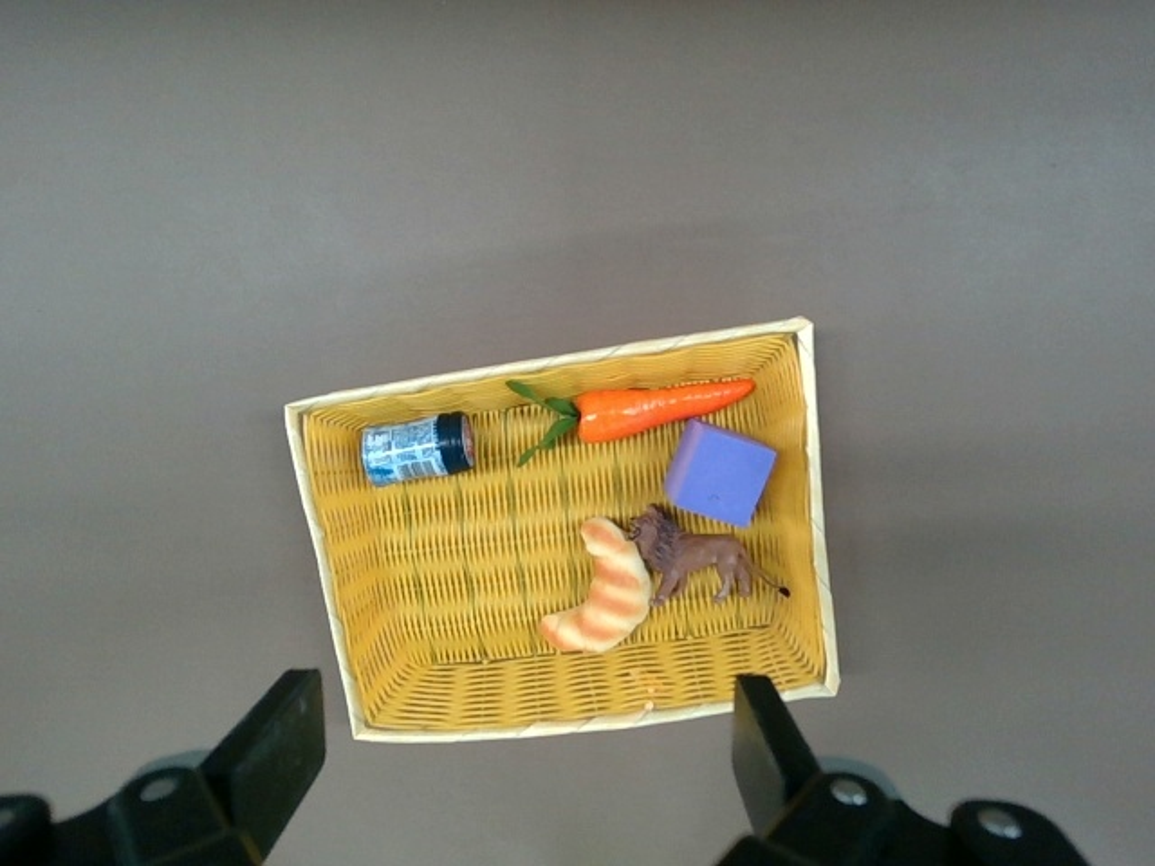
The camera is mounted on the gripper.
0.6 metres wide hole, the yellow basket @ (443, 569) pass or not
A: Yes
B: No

A

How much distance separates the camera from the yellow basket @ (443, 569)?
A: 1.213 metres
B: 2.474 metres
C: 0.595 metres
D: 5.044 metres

C

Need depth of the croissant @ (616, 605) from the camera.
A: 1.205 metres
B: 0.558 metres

B

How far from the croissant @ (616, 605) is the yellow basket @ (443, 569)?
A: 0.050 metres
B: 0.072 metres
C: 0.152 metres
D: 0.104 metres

C

